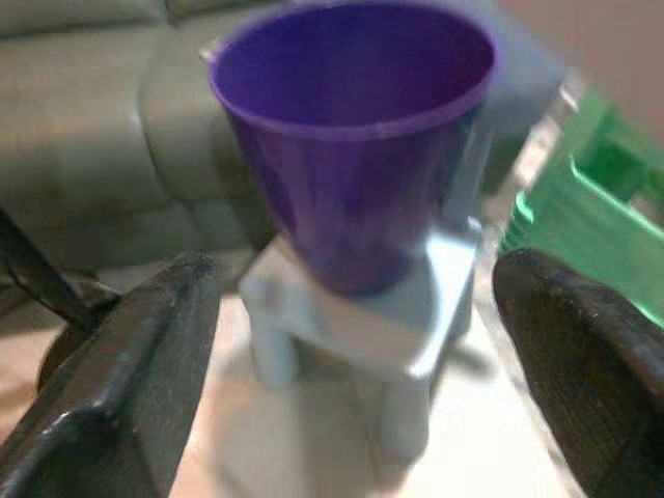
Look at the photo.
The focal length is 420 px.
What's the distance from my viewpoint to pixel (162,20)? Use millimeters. That's 1010 millimeters.
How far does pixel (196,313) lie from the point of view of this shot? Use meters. I'd estimate 0.083 meters.
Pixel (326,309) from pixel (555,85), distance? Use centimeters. Roughly 38.9 centimeters in a straight line.
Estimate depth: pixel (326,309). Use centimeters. Close to 58.3 centimeters.
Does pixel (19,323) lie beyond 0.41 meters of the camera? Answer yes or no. yes
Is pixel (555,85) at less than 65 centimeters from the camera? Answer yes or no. yes
